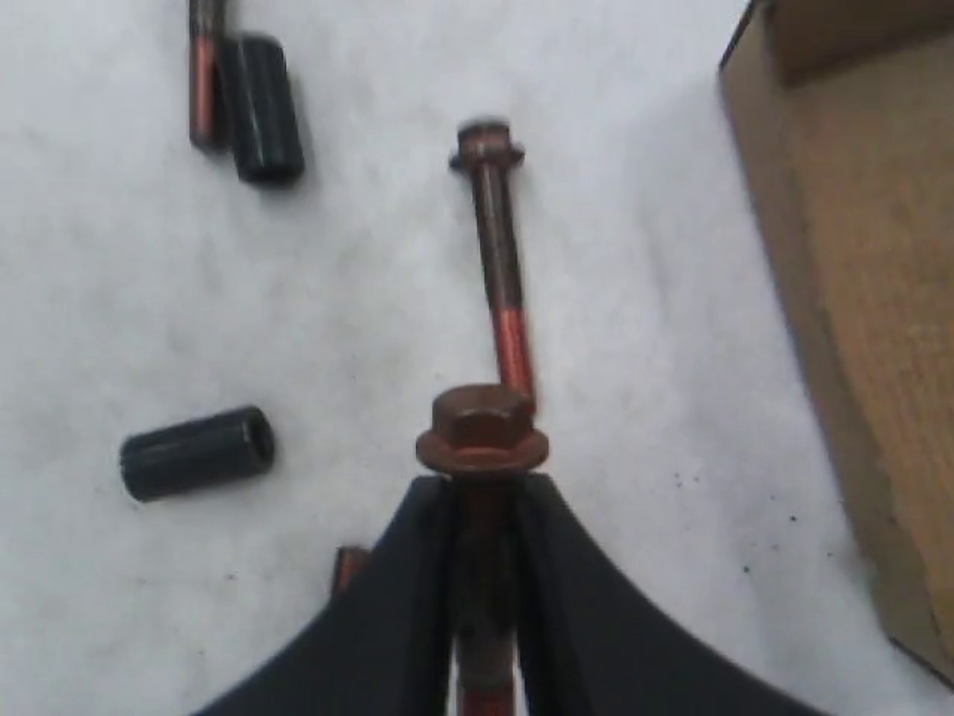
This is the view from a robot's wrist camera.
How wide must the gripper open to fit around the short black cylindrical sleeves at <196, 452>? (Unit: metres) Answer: Around 0.018 m, I'd say.
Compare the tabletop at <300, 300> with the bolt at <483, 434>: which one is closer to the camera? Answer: The nearer one is the bolt.
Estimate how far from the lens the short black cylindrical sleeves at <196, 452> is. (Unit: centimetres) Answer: Close to 18.9 cm.
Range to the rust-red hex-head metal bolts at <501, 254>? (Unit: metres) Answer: I'd say 0.191 m.
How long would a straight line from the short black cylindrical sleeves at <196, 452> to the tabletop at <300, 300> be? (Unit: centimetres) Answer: 4.9 cm or so.
